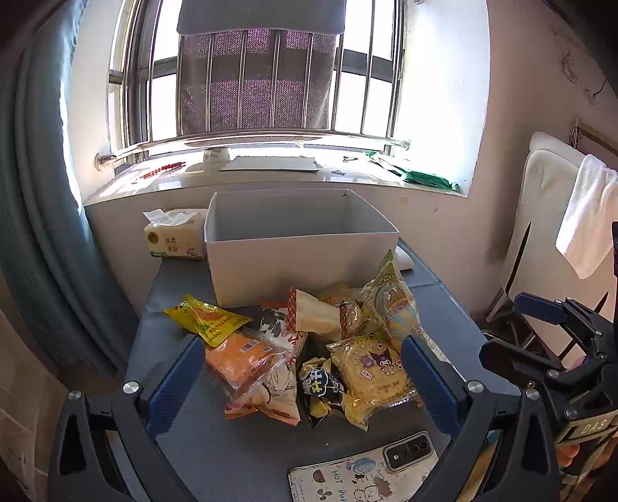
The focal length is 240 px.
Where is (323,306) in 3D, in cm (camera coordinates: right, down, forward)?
(2.4, 4.8, 29.3)

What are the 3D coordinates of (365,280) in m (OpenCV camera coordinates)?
(0.110, 0.024, 0.416)

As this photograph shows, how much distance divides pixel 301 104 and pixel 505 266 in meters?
1.028

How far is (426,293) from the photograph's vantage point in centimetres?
41.4

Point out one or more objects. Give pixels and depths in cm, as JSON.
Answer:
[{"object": "box", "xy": [301, 247], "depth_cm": 32.8}]

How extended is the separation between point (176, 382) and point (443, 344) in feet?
1.214

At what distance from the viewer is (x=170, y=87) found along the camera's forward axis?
63.0 cm

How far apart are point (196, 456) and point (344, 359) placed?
0.195m

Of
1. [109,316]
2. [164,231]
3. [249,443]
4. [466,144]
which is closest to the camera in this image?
[249,443]

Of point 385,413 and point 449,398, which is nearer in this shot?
point 449,398

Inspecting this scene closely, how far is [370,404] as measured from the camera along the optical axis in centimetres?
18.8

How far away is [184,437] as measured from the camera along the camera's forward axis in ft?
0.612

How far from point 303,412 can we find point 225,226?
0.392 meters

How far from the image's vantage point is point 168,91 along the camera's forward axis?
2.093ft

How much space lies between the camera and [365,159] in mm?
875

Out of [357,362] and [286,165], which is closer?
[357,362]

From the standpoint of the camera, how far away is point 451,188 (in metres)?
0.680

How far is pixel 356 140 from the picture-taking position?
0.974 metres
